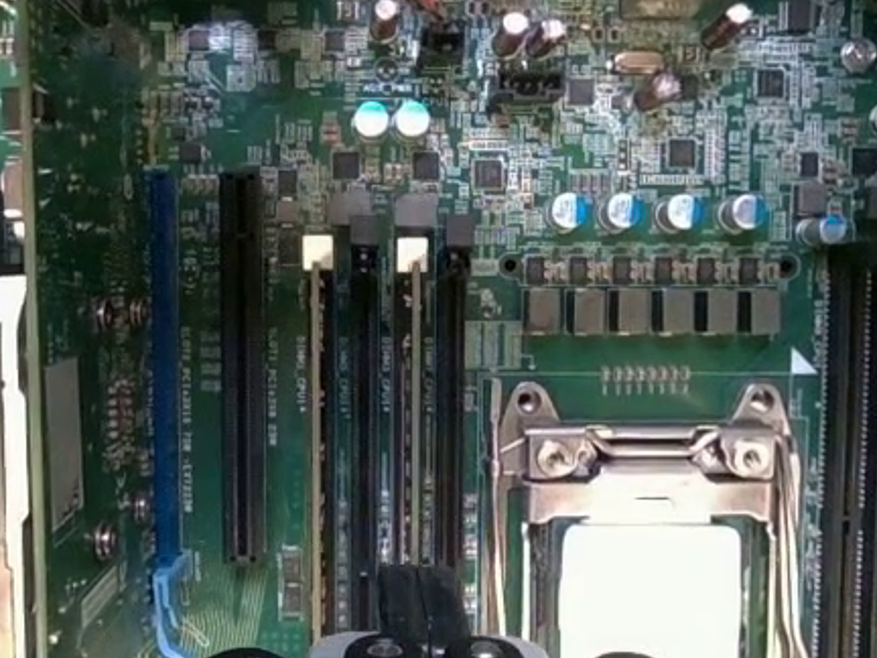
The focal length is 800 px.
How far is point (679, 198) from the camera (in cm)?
18.2
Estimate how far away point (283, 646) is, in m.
0.194
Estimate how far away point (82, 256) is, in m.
0.136
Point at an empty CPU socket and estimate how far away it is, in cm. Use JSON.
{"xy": [652, 561], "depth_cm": 18.6}
